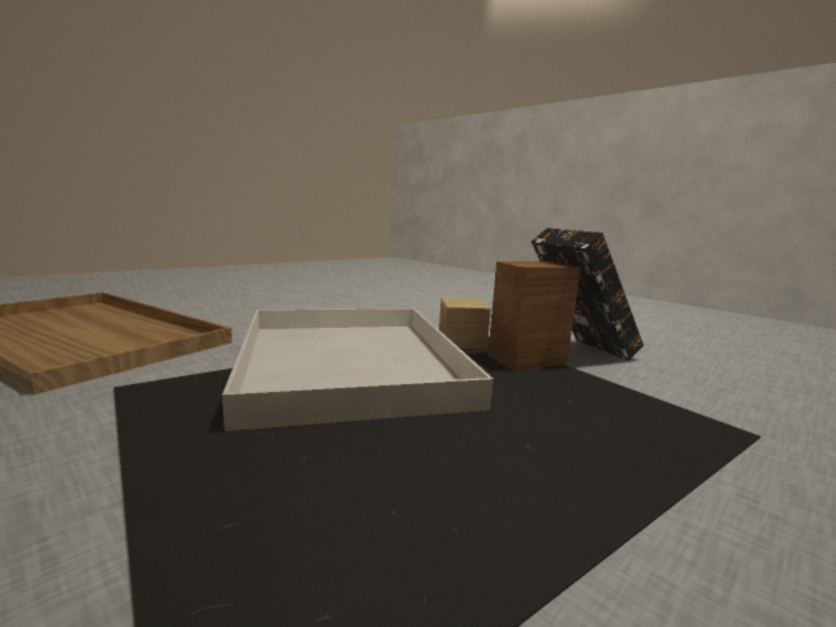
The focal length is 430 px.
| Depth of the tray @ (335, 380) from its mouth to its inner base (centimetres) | 2 centimetres |
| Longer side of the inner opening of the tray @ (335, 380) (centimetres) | 22 centimetres |
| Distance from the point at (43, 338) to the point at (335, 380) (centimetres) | 30 centimetres |
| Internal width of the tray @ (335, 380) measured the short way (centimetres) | 17 centimetres |
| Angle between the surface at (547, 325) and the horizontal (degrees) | 90° |
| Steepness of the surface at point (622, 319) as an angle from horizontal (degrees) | 90° |
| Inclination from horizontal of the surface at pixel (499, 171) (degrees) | 90° |
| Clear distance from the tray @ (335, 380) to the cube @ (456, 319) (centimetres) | 1 centimetre |
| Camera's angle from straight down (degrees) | 77° |
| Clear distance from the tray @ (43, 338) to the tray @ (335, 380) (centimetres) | 2 centimetres |
